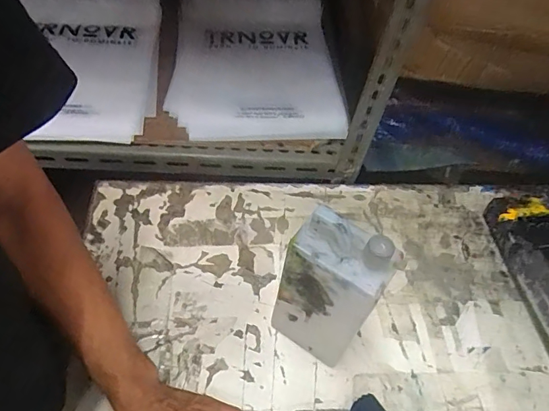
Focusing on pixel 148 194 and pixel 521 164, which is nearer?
pixel 148 194

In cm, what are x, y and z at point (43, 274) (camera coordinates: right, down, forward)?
(-20.6, 6.1, 39.1)

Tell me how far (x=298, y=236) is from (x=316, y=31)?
0.574 meters

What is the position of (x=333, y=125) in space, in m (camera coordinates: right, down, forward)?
(0.092, -0.125, 0.699)

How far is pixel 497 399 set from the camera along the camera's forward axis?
1.717 ft

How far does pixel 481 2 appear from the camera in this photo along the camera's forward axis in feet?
1.941

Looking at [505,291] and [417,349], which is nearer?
[417,349]

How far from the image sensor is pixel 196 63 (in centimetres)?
77.6

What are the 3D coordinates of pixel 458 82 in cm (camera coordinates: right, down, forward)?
(29.3, -19.6, 71.6)

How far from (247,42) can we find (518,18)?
43.4cm

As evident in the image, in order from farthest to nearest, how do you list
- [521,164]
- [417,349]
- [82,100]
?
[521,164]
[82,100]
[417,349]

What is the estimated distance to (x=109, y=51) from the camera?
0.764 metres

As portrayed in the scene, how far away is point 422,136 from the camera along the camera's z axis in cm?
96.7

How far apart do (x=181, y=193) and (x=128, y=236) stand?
0.101 metres

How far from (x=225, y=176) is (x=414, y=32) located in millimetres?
331

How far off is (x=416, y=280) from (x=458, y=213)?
14.7 cm

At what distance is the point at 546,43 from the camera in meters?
0.599

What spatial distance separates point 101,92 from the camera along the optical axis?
697 mm

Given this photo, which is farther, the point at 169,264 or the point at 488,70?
the point at 488,70

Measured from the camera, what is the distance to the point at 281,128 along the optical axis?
693 millimetres

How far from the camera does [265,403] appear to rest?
0.495 meters

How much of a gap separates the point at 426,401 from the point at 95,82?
65.6 cm

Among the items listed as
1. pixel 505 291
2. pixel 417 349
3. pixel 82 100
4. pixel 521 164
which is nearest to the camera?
pixel 417 349
